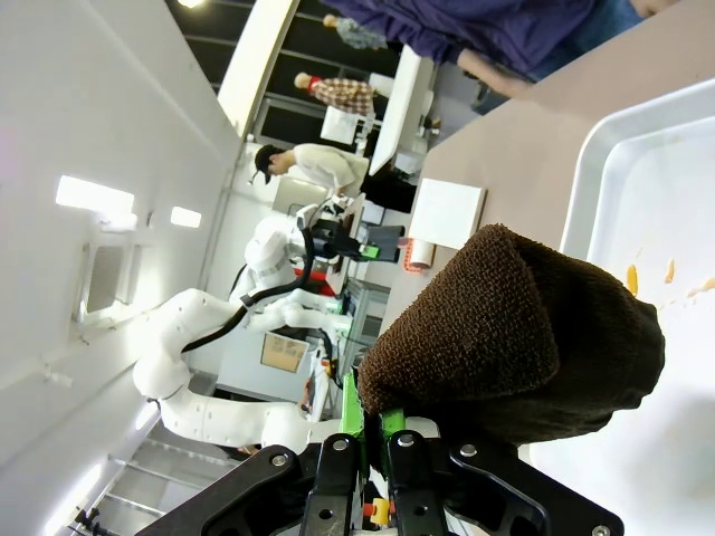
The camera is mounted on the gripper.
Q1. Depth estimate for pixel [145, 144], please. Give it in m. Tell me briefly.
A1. It's about 2.641 m away.

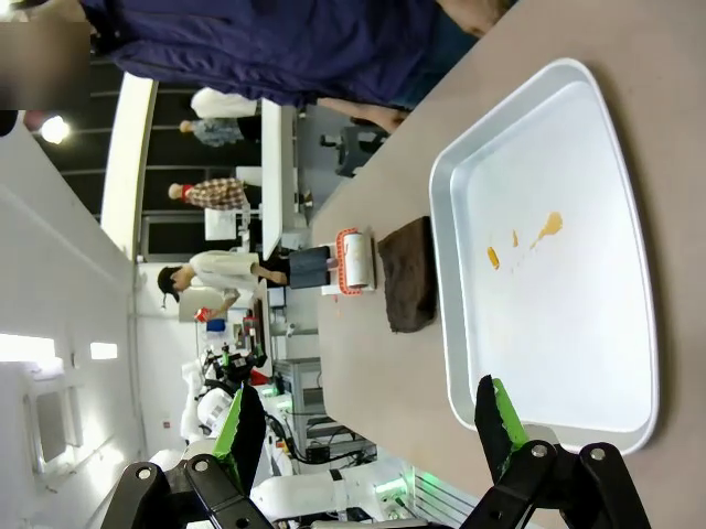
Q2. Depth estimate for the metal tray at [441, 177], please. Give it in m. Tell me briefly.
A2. It's about 0.534 m away.

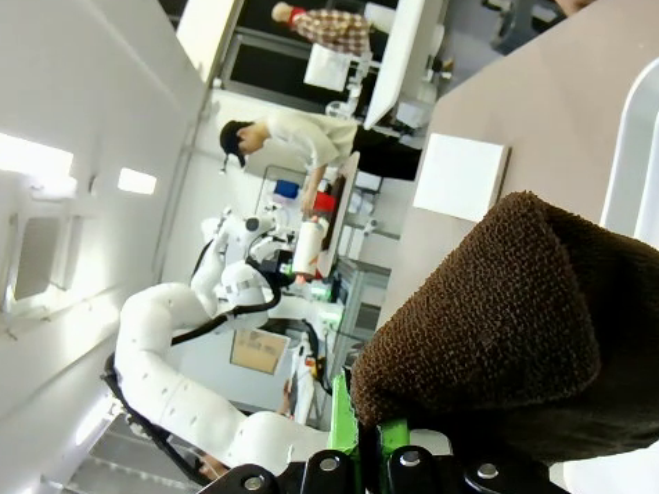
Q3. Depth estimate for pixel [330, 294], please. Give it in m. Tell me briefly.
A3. It's about 2.677 m away.

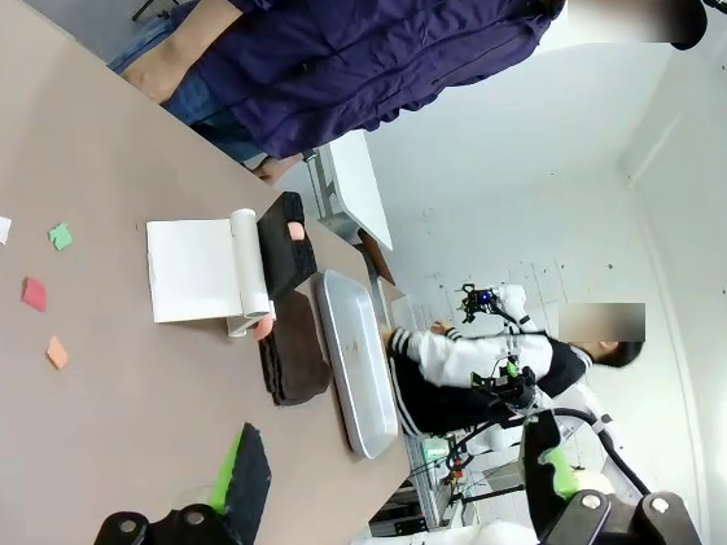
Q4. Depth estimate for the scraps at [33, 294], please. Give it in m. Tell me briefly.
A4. It's about 0.276 m away.

